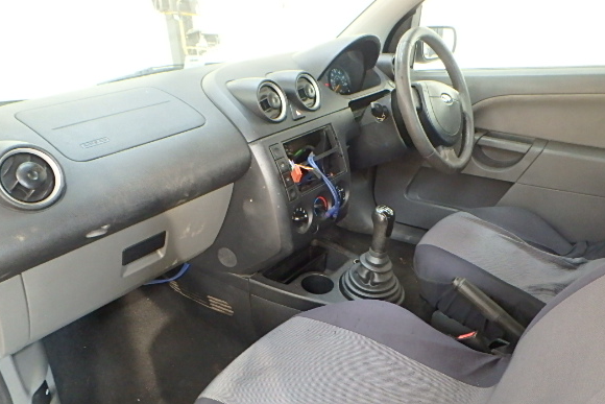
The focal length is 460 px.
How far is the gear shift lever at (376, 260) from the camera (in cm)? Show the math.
Edge pixels: (380, 205), (380, 300)
Actual size: about 21.5 cm
Size in pixels = 300 - 205 = 95 px
Depth = focal length * actual size / size in pixels = 460 * 21.5 / 95 = 104.1 cm
